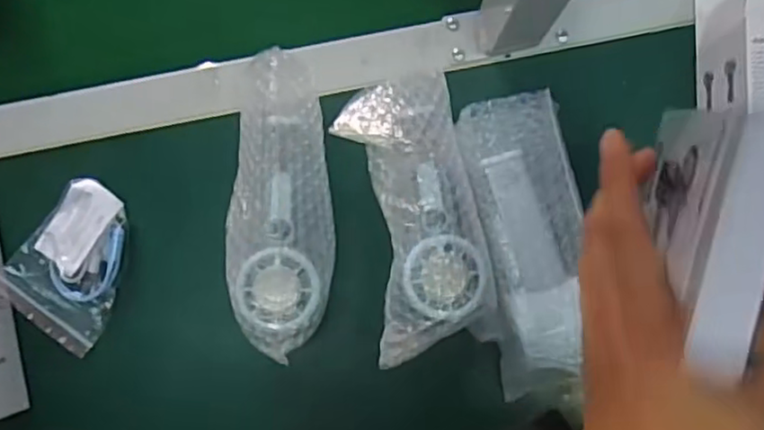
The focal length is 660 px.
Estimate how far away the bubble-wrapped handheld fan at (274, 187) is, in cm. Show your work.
Edges: (280, 49), (280, 364)
Physical size ≈ 22.5 cm
Apparent size = 364 - 49 = 315 px
Depth = focal length · physical size / apparent size = 660 · 22.5 / 315 = 47.1 cm
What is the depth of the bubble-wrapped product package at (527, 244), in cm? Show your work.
Edges: (512, 94), (533, 390)
Physical size ≈ 21.4 cm
Apparent size = √((533 - 512)² + (390 - 94)²) = 297 px
Depth = focal length · physical size / apparent size = 660 · 21.4 / 297 = 47.6 cm
